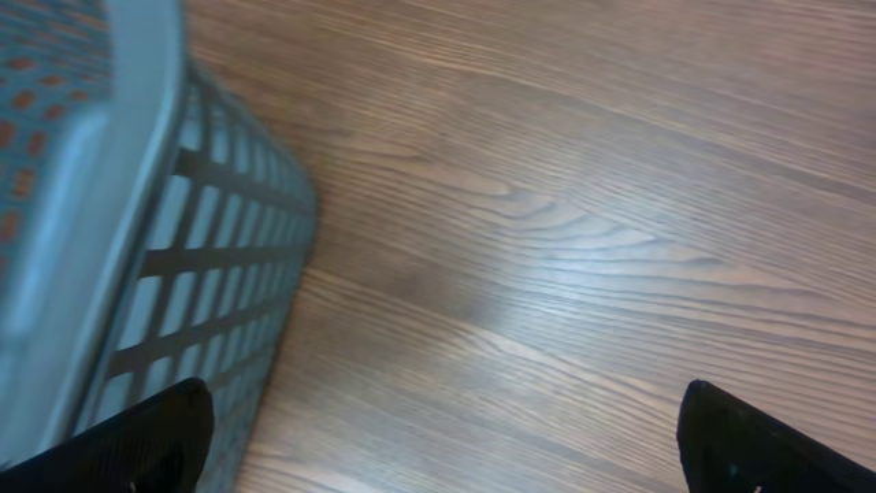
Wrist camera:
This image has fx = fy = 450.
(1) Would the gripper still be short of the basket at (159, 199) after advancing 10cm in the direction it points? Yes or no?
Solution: no
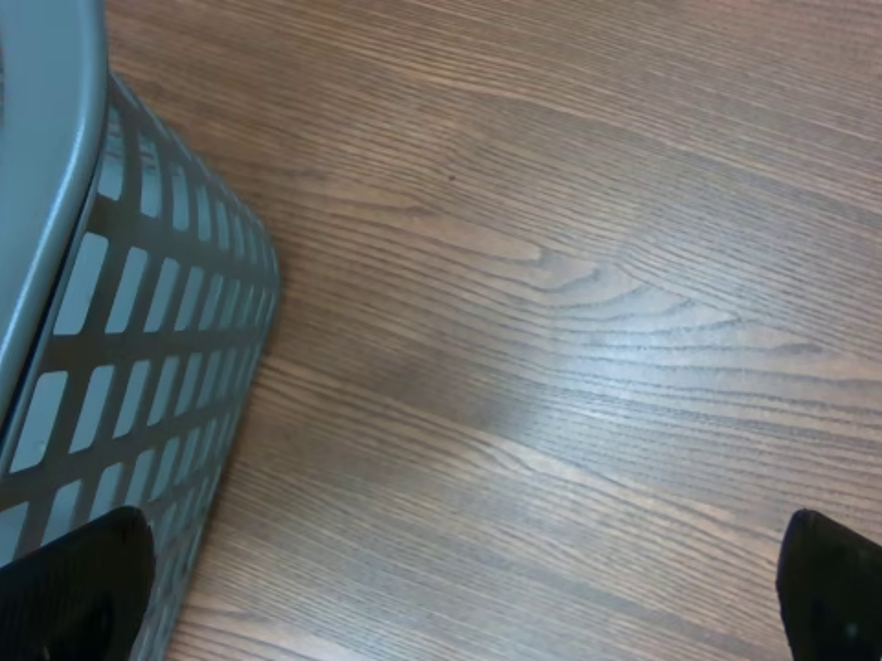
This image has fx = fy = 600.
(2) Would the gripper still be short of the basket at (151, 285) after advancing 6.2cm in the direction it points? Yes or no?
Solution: yes
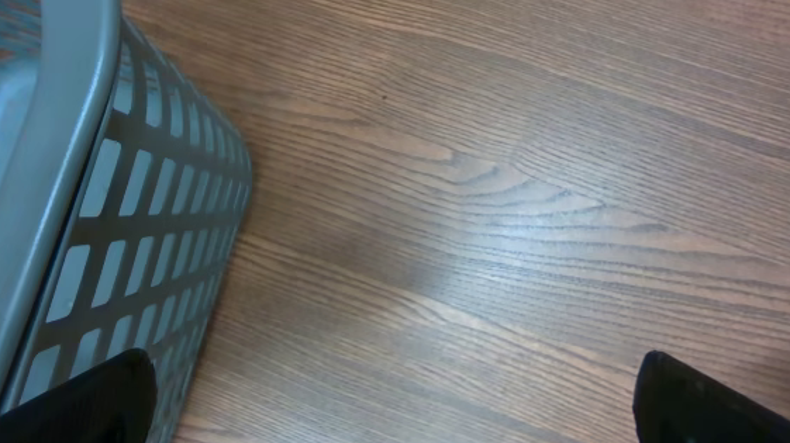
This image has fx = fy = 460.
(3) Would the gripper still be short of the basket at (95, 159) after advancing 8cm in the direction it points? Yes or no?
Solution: no
